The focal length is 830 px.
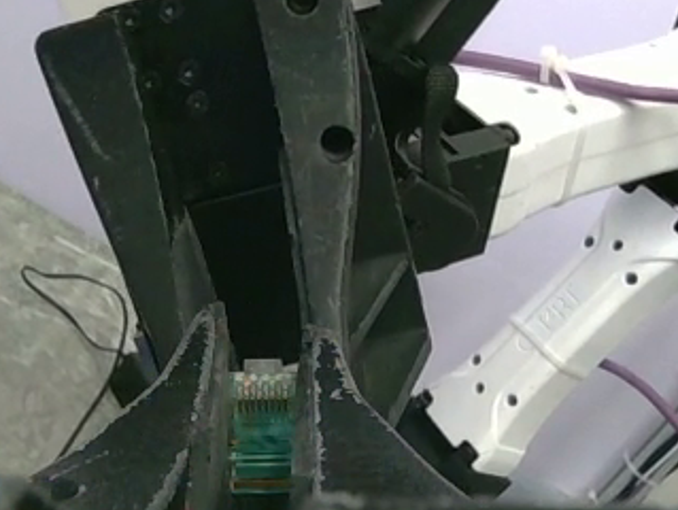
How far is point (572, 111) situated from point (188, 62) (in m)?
0.224

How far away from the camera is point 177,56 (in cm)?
19.5

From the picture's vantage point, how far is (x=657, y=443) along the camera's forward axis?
32.73 inches

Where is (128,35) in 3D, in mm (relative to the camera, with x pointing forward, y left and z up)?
(188, 48, 50)

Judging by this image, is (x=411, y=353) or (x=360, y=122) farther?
(x=411, y=353)

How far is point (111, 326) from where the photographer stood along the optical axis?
70.5 cm

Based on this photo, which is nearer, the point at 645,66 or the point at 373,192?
the point at 373,192

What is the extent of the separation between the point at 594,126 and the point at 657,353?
541mm

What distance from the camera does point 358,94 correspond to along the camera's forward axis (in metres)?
0.181

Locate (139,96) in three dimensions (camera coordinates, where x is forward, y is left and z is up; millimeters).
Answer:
(183, 45, 35)

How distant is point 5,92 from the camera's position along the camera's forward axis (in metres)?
0.802

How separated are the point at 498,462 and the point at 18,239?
46.6cm

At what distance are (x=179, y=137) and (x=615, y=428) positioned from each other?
0.755 metres

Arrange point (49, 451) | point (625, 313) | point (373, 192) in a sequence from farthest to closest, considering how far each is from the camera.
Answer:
point (49, 451) > point (625, 313) > point (373, 192)

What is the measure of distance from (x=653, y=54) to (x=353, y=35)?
28.2cm

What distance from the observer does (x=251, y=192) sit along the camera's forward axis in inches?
8.14

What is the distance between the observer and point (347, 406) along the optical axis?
0.334 ft

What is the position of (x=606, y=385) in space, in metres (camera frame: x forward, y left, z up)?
(0.841, -0.267, -0.130)

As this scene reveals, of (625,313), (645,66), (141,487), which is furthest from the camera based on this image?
(625,313)

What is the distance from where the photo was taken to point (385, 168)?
200 mm

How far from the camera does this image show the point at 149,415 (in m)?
0.098

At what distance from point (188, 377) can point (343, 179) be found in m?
0.075

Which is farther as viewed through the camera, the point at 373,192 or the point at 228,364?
the point at 373,192
